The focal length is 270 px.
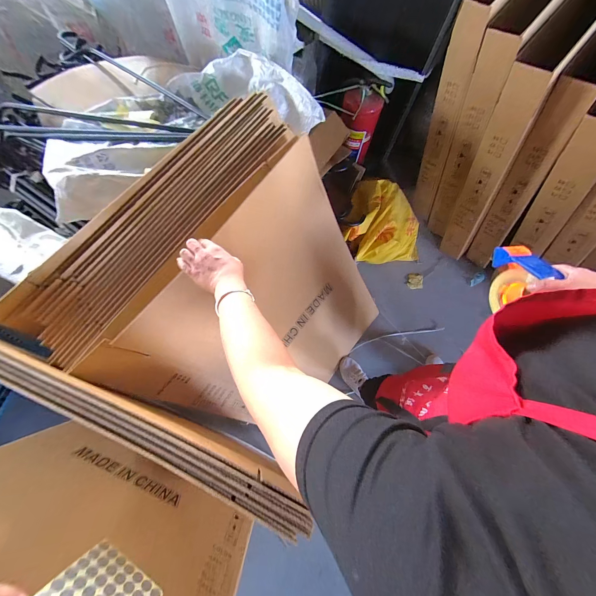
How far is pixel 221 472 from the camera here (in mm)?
399

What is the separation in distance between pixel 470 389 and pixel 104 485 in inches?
38.48

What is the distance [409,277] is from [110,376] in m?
1.256

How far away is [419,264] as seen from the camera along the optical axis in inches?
53.57

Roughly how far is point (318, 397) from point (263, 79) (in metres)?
1.051

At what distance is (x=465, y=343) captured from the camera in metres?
1.242

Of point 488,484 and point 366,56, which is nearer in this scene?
point 488,484

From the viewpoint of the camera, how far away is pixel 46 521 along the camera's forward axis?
0.622 m

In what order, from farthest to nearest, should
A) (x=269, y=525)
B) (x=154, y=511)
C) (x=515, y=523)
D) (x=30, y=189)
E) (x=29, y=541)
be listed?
(x=30, y=189) → (x=154, y=511) → (x=29, y=541) → (x=269, y=525) → (x=515, y=523)

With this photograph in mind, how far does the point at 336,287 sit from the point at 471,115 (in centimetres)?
71.6

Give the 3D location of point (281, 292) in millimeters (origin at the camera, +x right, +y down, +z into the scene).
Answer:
(-55, -19, 904)

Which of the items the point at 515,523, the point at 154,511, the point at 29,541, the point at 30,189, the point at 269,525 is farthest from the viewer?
the point at 30,189

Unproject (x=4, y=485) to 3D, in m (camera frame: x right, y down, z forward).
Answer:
(-0.694, 0.443, 0.641)

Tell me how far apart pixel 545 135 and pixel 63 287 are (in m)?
1.277

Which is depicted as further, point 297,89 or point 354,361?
point 354,361

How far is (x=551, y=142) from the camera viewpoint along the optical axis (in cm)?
76.7

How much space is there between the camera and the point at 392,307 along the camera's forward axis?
4.269 ft

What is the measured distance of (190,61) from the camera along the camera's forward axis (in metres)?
1.118

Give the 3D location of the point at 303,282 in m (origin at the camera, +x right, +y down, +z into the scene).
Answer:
(0.018, -0.053, 0.944)

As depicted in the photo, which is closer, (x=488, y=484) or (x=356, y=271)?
(x=488, y=484)

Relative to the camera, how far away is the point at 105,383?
1.920 ft

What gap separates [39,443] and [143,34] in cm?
167.3

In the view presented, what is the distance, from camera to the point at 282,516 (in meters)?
0.388
